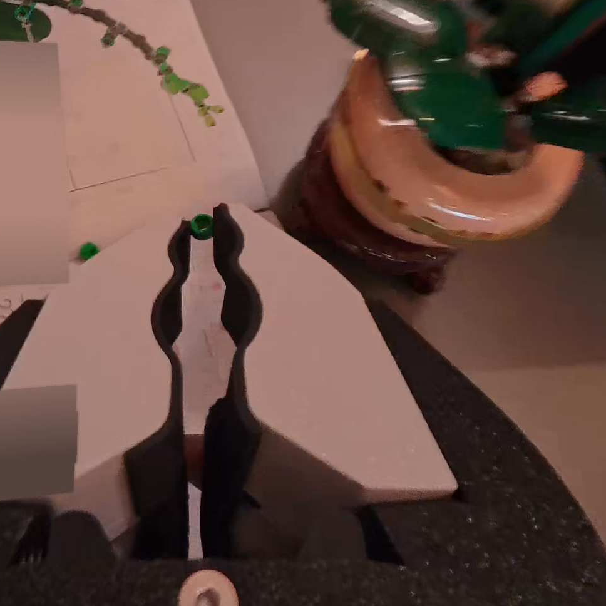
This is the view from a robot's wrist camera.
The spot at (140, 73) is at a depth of 21.3 cm.
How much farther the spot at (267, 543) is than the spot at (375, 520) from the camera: 11.9 cm.
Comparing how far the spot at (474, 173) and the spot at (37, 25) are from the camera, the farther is the spot at (37, 25).
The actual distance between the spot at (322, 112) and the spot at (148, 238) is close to 15.8 cm.
